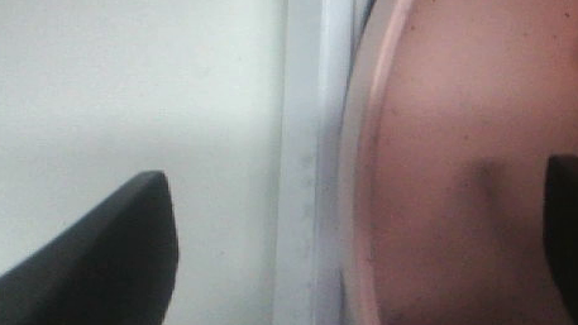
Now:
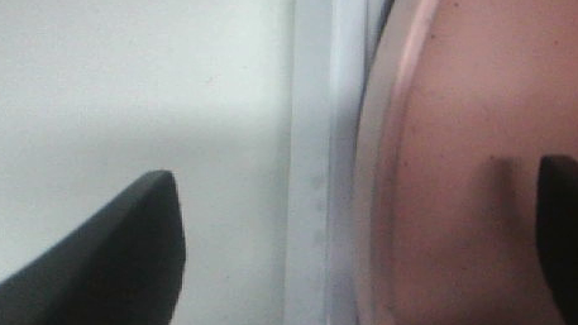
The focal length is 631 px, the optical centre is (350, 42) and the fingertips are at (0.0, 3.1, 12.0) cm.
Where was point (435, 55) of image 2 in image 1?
[415, 45]
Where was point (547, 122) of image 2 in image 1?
[517, 111]
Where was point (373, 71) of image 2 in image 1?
[358, 58]
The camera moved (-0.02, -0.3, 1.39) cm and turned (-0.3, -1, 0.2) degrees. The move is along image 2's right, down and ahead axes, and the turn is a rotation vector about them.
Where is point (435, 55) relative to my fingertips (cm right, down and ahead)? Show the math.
In image 1: (415, 45)
Lens distortion: small, but the shift is too small to rely on once the turn is undone
Estimated depth ≈ 13.7 cm
Right of the camera = (x − centre x) × depth / focal length = (435 − 350) × 13.7 / 631 = 1.8 cm
Down from the camera = (y − centre y) × depth / focal length = (55 − 42) × 13.7 / 631 = 0.3 cm
Offset = (right, down, depth) − fingertips = (1.8, 0.3, 13.7) − (0.0, 3.1, 12.0) = (1.8, -2.8, 1.7) cm
Between the fingers? no
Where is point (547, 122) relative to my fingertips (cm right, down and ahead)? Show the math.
In image 1: (517, 111)
Lens distortion: small, but the shift is too small to rely on once the turn is undone
Estimated depth ≈ 15.0 cm
Right of the camera = (x − centre x) × depth / focal length = (547 − 350) × 15.0 / 631 = 4.7 cm
Down from the camera = (y − centre y) × depth / focal length = (122 − 42) × 15.0 / 631 = 1.9 cm
Offset = (right, down, depth) − fingertips = (4.7, 1.9, 15.0) − (0.0, 3.1, 12.0) = (4.7, -1.2, 3.0) cm
Between the fingers? no
